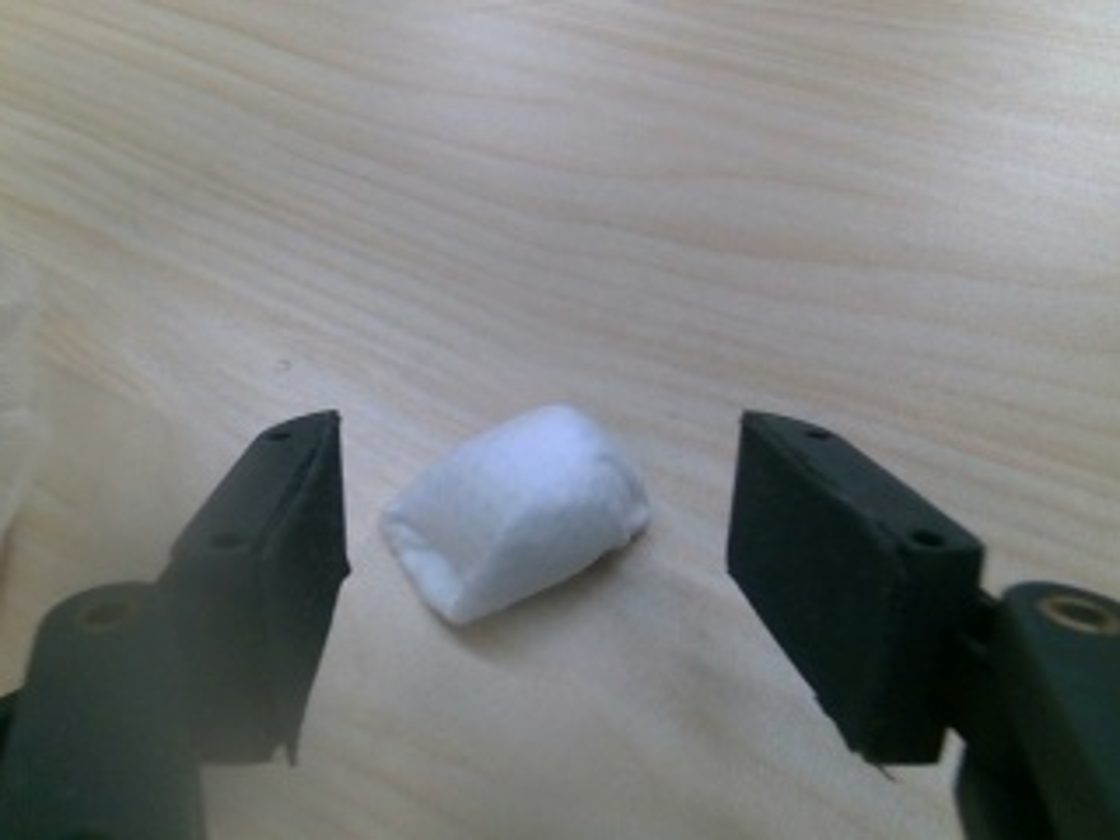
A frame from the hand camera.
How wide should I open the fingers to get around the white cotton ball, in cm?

2.8cm

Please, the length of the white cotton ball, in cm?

4.5cm

